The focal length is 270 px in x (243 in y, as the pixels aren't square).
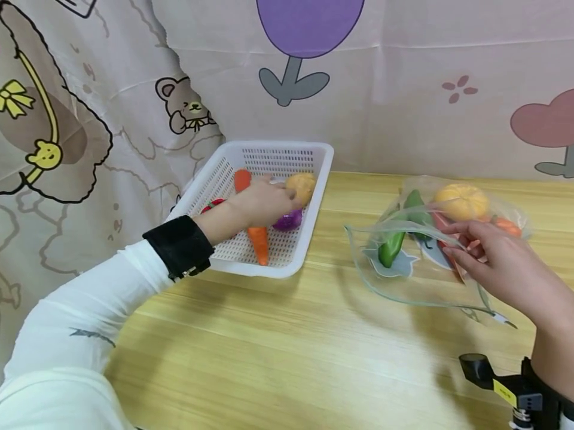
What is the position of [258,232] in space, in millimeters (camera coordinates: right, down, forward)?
(-54, 38, 526)

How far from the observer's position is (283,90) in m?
0.486

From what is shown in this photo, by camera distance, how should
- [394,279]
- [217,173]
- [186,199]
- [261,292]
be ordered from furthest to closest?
[217,173] > [186,199] > [261,292] > [394,279]

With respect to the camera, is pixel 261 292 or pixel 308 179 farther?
pixel 308 179

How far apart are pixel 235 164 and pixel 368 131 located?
311 millimetres

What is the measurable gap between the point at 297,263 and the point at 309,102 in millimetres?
322

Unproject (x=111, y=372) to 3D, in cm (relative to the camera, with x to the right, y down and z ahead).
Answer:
(-27.5, 27.4, 42.9)

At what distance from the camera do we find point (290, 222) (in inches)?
21.07

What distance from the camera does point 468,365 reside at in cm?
28.9

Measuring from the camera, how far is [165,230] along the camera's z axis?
311 mm

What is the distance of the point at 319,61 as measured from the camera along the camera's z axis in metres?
0.426

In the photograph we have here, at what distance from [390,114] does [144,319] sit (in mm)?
587

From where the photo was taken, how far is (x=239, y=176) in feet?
2.143

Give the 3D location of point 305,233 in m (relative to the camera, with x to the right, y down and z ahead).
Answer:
(0.029, 0.033, 0.432)

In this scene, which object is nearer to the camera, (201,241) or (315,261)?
(201,241)

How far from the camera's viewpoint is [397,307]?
0.432 metres

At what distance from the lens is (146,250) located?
0.293 meters

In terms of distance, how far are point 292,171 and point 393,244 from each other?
0.965ft

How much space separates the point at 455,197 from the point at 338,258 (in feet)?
0.789

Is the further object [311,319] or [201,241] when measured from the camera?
[311,319]

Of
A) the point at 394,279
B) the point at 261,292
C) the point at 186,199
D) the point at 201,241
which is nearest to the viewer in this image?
the point at 201,241

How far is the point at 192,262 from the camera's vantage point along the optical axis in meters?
0.316

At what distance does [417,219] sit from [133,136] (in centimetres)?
54.9
